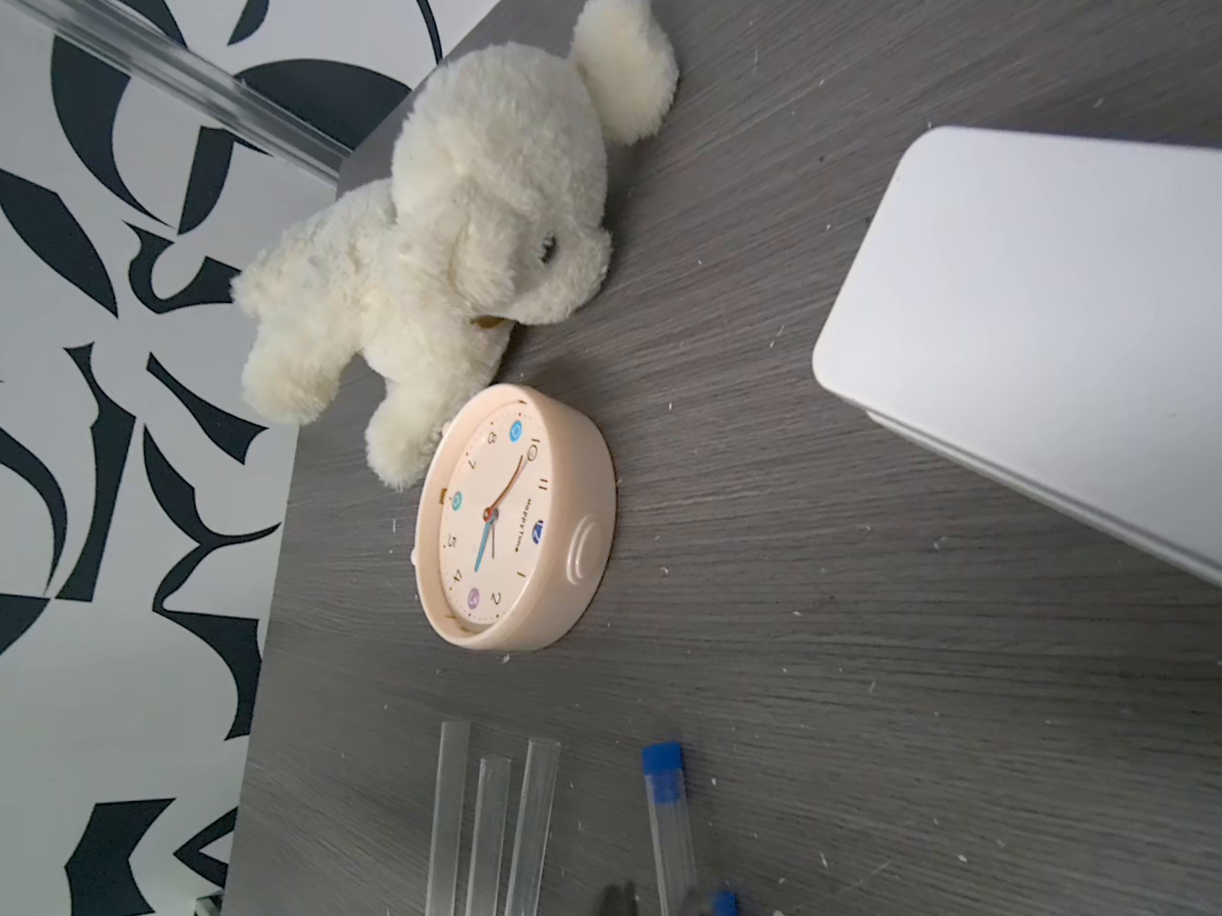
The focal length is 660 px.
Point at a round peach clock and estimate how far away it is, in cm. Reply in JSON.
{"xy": [518, 486], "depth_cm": 30.8}
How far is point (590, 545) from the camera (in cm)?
29.5
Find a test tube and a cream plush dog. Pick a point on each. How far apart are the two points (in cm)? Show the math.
Test tube: at (452, 757), depth ~ 36.9 cm
Cream plush dog: at (471, 245), depth ~ 27.9 cm
Gap in the image plane ~ 23.2 cm
Depth gap = 36.9 - 27.9 = 9.0 cm
Distance = sqrt(gap in the image plane**2 + depth gap**2) = sqrt(23.2**2 + 9.0**2) = 24.9 cm
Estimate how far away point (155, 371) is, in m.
0.612
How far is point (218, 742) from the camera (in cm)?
63.5
